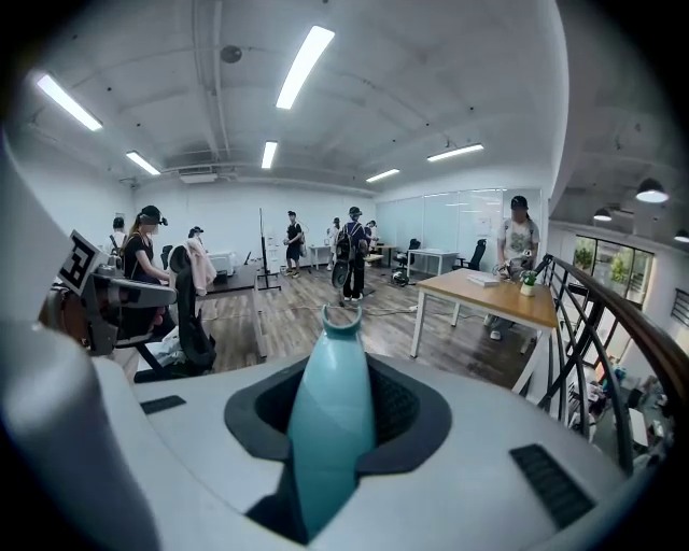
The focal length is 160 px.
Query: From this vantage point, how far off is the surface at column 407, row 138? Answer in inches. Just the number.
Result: 132.3
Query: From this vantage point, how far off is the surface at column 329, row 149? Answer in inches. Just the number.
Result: 158.6
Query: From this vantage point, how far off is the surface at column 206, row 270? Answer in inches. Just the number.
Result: 32.6
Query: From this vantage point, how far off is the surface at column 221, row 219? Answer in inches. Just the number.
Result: 155.1
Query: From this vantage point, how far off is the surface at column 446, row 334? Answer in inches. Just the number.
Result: 67.8
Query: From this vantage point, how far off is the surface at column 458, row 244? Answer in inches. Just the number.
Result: 148.1
